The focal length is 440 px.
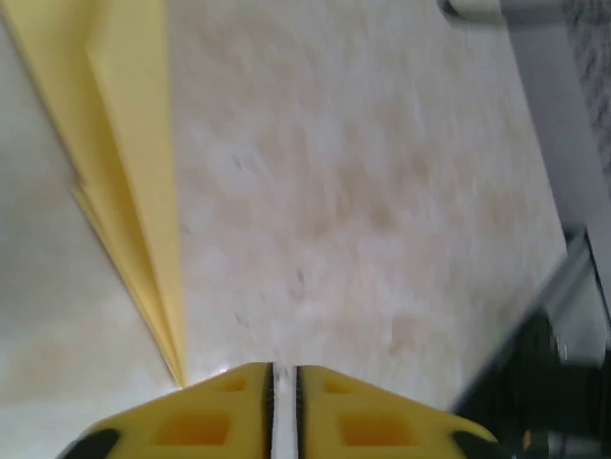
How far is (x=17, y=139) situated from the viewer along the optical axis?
0.158m

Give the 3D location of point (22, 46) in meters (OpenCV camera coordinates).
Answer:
(-0.111, -0.072, 0.163)

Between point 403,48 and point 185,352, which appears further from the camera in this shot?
point 403,48

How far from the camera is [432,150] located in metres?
0.364

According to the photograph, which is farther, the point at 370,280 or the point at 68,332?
the point at 370,280

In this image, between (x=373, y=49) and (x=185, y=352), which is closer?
(x=185, y=352)

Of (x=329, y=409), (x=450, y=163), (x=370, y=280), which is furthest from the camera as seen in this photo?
(x=450, y=163)

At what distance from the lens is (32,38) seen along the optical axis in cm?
16.5

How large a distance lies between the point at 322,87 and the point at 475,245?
0.680 ft

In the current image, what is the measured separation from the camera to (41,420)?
0.152 m

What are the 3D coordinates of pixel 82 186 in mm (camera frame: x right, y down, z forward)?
(-90, -17, 172)

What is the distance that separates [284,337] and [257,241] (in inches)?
2.08

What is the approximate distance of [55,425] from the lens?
15.5cm

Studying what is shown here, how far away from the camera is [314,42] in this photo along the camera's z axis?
0.282 meters

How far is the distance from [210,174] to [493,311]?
30.0 centimetres

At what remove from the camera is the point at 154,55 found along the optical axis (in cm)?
19.6

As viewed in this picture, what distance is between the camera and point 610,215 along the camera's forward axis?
0.582 m

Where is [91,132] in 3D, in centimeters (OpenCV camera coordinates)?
(-8.8, -4.0, 17.4)

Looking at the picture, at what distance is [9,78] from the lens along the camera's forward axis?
159 millimetres

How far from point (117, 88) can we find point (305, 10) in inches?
6.21

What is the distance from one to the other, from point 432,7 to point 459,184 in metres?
0.164

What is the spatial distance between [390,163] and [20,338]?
0.825 feet

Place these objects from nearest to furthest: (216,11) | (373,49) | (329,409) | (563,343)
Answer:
(329,409)
(216,11)
(373,49)
(563,343)
